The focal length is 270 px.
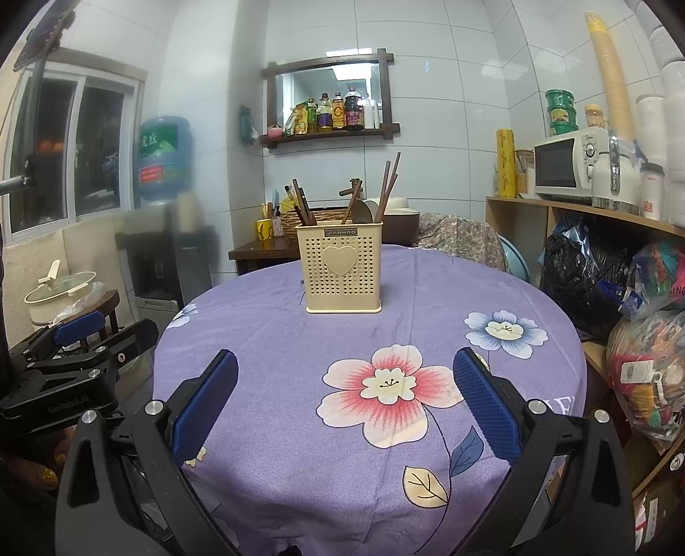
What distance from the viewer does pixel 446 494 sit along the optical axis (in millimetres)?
143

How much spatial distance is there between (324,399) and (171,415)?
0.740ft

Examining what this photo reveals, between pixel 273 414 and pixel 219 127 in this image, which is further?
pixel 219 127

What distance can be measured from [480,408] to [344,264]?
1.218 feet

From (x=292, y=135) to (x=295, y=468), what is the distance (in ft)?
4.801

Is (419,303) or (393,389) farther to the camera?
(419,303)

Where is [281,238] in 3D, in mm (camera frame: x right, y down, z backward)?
(-315, -203, -1356)

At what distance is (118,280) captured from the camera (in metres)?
0.934

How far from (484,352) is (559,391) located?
124mm

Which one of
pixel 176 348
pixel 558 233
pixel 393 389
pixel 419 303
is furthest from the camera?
pixel 558 233

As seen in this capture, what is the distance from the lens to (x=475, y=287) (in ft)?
1.746

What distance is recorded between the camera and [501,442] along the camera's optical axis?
63 millimetres

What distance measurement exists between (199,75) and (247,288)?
1.213 metres

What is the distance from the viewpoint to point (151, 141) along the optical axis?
2.722ft

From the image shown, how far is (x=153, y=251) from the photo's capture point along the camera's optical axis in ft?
3.110

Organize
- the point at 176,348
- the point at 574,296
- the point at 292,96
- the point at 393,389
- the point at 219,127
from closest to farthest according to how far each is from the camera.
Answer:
the point at 393,389
the point at 176,348
the point at 574,296
the point at 219,127
the point at 292,96

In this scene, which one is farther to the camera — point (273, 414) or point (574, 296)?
point (574, 296)

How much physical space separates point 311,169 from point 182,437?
1.526 m

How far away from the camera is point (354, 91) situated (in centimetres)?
118.9

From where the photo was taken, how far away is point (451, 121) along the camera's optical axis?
4.056 feet

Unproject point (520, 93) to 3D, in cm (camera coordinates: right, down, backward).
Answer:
(96.6, -99.6, -95.5)

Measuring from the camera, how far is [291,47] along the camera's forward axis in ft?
3.918

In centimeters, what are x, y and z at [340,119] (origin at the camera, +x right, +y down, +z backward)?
(-1.2, -83.6, -124.2)
